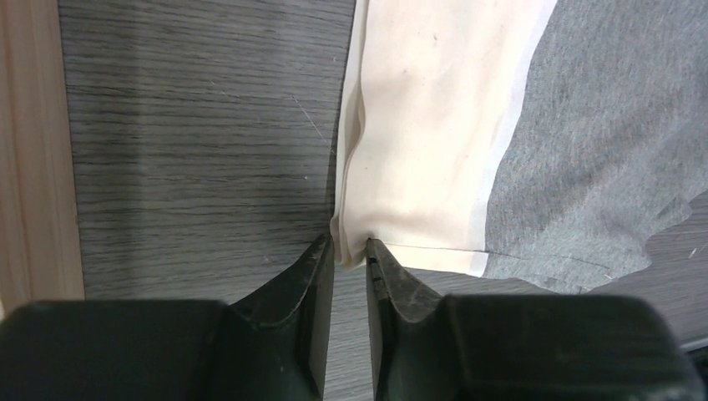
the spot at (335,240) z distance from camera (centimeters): 15.1
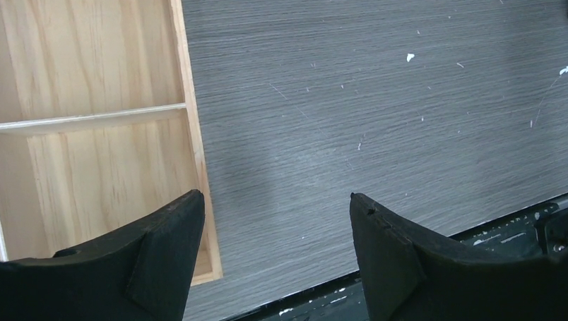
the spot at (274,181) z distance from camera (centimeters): 26.1
